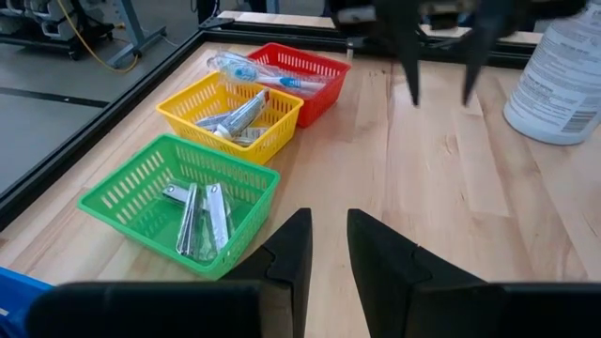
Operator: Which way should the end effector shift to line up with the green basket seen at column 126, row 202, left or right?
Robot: That's left.
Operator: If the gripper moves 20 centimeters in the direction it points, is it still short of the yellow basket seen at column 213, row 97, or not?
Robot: yes
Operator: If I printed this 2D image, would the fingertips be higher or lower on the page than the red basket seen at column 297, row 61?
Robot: The fingertips are lower in the 2D image.
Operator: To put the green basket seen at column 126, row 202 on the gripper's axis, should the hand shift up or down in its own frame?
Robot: You'd move down.
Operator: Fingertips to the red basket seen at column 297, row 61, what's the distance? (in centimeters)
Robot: About 42.7 centimeters straight-line.
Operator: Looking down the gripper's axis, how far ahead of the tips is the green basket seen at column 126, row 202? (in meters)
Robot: That'd be 0.181 meters.
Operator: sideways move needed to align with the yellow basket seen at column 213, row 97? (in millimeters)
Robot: Approximately 139 millimeters to the left.
